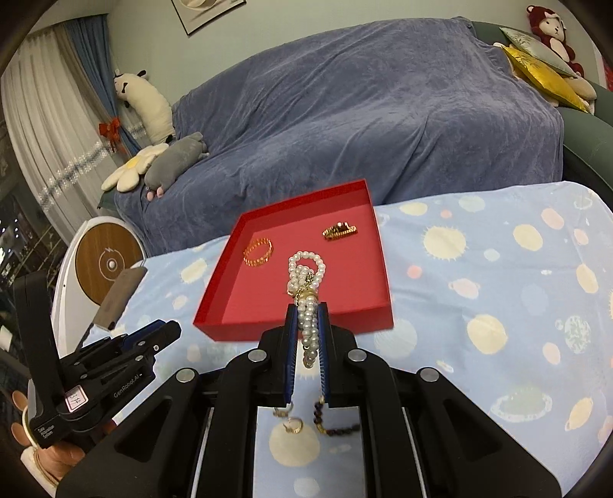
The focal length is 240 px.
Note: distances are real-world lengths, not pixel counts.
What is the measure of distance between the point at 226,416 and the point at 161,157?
1.387m

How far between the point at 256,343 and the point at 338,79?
113.9 cm

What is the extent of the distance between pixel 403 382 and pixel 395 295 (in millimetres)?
207

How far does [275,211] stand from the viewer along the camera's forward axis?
1.395 feet

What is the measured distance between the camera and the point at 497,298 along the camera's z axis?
19.5 centimetres

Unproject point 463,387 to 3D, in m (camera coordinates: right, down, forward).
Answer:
(0.144, 0.128, 0.154)

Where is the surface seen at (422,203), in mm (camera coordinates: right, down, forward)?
(193, -75, 355)

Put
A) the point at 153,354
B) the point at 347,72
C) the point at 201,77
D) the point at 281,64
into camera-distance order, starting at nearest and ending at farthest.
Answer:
1. the point at 153,354
2. the point at 347,72
3. the point at 281,64
4. the point at 201,77

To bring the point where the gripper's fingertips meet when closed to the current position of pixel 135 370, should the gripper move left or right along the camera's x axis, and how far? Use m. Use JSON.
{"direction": "left", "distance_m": 0.110}

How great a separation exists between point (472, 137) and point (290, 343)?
0.854 metres

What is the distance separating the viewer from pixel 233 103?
117.6 centimetres

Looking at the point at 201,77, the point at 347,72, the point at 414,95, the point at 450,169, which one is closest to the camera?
the point at 450,169

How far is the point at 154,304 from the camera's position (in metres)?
0.408

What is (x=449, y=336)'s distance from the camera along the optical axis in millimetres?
195

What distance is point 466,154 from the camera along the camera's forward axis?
0.611 metres

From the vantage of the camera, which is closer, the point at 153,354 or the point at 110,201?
the point at 153,354

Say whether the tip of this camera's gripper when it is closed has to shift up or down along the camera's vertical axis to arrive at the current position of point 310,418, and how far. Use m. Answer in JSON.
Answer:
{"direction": "down", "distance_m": 0.130}

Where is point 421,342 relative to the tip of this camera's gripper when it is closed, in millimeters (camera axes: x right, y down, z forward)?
(115, 59, 77)

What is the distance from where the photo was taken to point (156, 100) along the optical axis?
4.180ft

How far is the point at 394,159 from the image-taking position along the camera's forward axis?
693 millimetres

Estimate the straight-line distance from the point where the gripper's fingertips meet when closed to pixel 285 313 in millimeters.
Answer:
174

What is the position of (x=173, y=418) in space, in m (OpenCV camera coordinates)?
(-0.035, 0.045, 0.043)

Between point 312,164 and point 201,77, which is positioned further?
point 201,77

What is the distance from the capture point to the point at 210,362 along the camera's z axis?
0.888 ft

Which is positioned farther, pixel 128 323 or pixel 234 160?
pixel 234 160

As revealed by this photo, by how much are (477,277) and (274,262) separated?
29.5cm

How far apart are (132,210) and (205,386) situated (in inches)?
54.85
